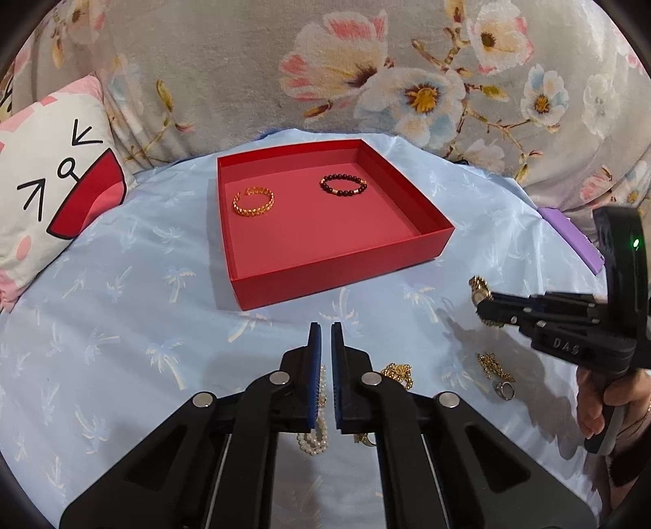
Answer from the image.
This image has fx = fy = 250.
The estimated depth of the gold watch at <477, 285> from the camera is 7.9 inches.
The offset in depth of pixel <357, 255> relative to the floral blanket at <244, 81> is -4.3 inches.
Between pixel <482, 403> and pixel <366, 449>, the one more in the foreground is pixel <366, 449>.
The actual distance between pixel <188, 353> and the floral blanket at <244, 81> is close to 16.4 inches.
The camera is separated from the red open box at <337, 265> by 8.7 inches.
